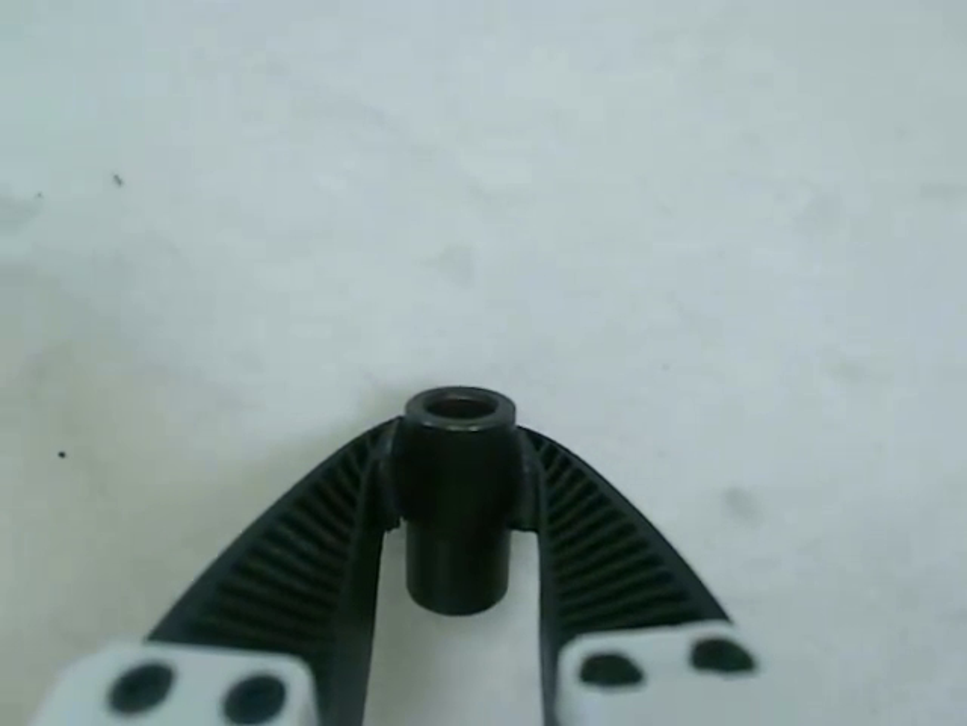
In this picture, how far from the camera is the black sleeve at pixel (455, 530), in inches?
4.6 inches
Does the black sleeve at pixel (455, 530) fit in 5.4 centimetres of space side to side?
yes
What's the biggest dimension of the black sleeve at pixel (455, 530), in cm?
4.1 centimetres
